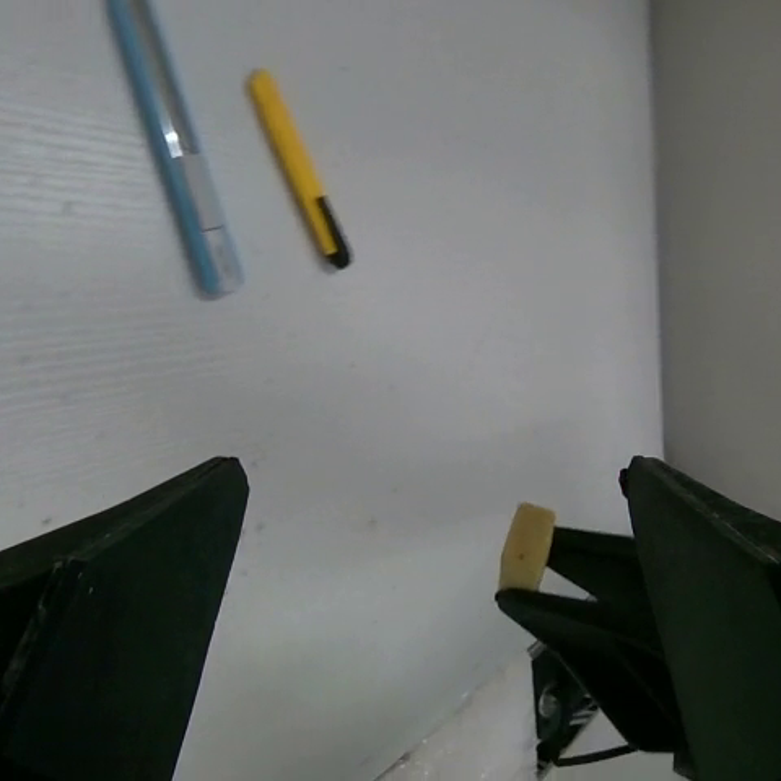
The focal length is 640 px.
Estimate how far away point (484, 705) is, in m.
0.476
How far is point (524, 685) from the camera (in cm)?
52.2
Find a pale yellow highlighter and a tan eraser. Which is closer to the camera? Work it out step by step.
Pale yellow highlighter: pixel (280, 129), depth ≈ 31.5 cm
Tan eraser: pixel (526, 552), depth ≈ 20.2 cm
Comparison: 20.2 < 31.5
Answer: tan eraser
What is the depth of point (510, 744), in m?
0.505
